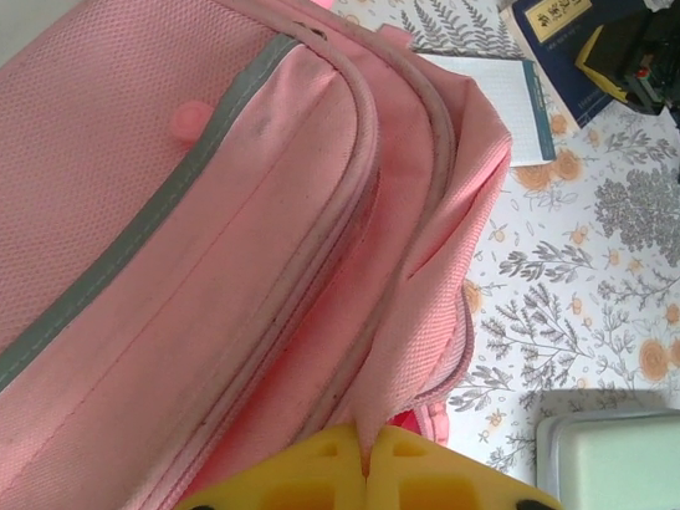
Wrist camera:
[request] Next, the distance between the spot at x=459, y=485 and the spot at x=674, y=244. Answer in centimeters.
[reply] 52.6 cm
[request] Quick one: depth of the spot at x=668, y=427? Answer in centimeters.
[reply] 37.9 cm
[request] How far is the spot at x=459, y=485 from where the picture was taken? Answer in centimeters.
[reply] 6.9 cm
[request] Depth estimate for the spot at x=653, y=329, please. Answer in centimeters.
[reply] 45.0 cm
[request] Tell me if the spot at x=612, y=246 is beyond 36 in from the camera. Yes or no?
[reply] No
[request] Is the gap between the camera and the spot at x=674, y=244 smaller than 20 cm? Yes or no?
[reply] No
